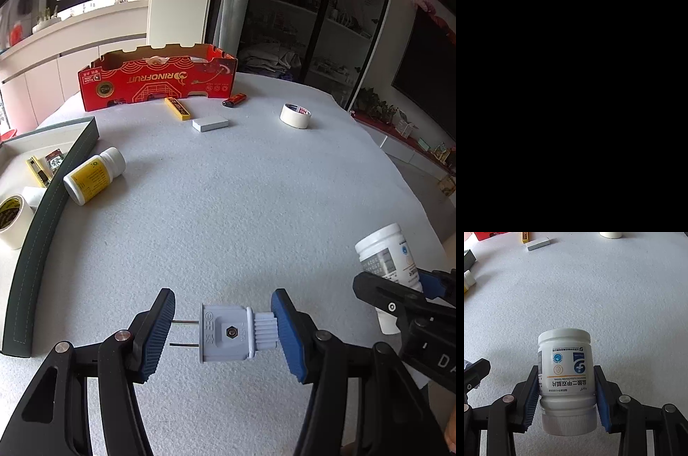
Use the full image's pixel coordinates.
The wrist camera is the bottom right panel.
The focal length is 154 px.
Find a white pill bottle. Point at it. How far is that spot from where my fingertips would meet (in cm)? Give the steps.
Where the fingertips would meet: at (568, 372), depth ~ 12.9 cm
White pill bottle: at (565, 376), depth ~ 9.1 cm
Forward = object depth - fingertip depth = 9.1 - 12.9 = -3.8 cm
Right of the fingertips ~ -0.2 cm
Down from the fingertips ~ -0.8 cm
Distance = sqrt(forward**2 + right**2 + down**2) = sqrt((-3.8)**2 + (-0.2)**2 + (-0.8)**2) = 3.9 cm
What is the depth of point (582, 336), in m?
0.103
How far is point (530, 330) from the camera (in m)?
0.194
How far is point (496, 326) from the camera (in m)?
0.203
